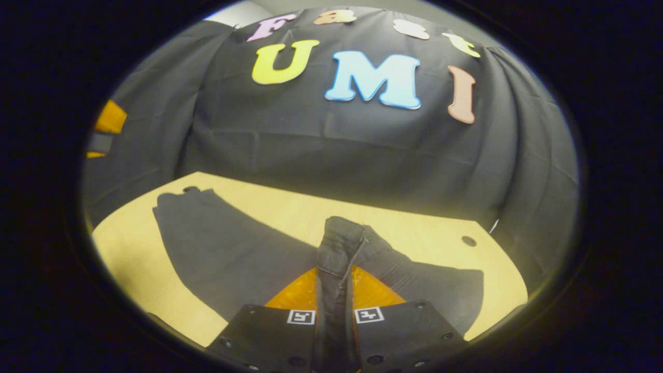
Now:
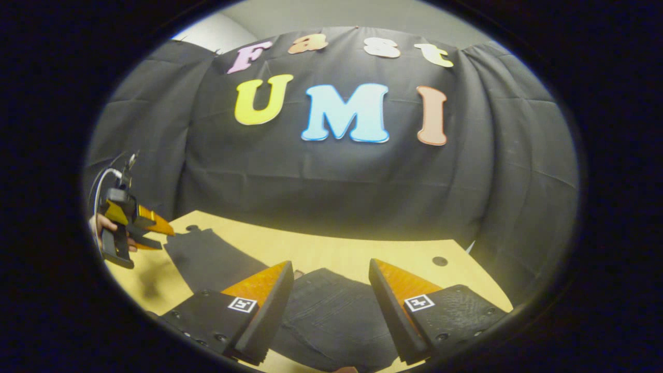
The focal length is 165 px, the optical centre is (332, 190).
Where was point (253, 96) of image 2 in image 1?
[274, 58]
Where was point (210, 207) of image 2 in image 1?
[214, 169]
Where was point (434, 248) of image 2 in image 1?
[462, 227]
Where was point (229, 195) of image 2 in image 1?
[236, 157]
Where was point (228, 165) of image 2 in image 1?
[238, 125]
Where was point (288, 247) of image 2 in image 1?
[303, 212]
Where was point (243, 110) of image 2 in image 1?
[262, 70]
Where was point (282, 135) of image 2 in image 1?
[302, 95]
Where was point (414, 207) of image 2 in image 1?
[438, 182]
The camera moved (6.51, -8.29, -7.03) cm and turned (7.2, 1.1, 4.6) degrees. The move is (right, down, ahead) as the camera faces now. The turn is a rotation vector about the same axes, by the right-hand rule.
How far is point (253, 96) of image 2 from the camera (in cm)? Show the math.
In image 1: (274, 58)
Lens distortion: too large to triangulate
Depth by eye ≈ 64.6 cm
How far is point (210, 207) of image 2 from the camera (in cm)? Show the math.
In image 1: (214, 169)
Lens distortion: too large to triangulate
Depth by eye ≈ 81.2 cm
